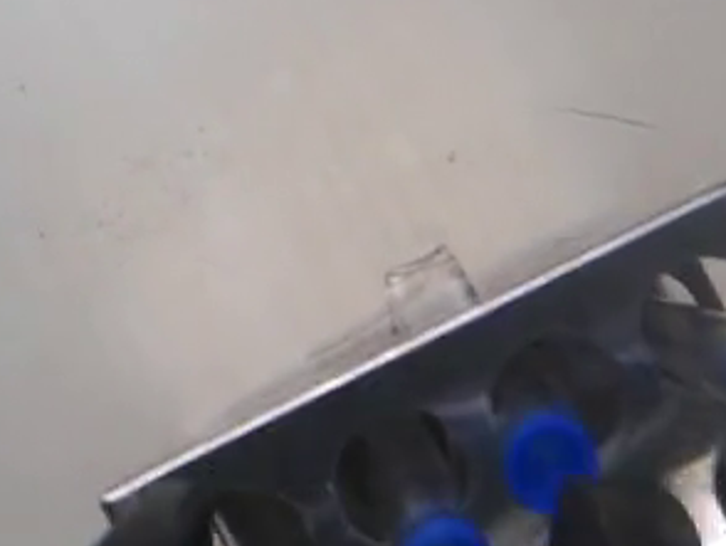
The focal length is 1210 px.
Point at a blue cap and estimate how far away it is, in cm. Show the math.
Pixel: (551, 450)
Endpoints: (509, 488), (581, 428)
Span in the image = √((581 − 509)² + (488 − 428)²) = 94 px
True span ≈ 1.2 cm
Depth = focal length × true span / span in the image = 1210 × 1.2 / 94 = 15.4 cm
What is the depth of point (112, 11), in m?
0.269
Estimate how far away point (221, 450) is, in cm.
17.8
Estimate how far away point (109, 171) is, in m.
0.266
